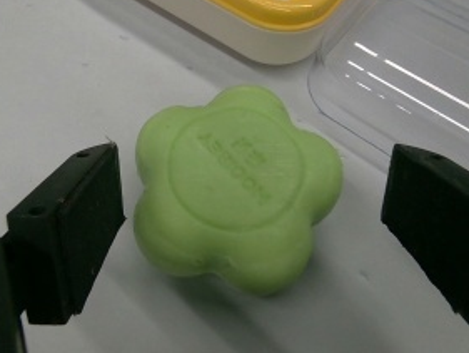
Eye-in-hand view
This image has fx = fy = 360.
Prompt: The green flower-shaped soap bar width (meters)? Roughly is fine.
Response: 0.06 m wide.

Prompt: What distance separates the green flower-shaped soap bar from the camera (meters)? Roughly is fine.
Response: Depth: 0.10 m.

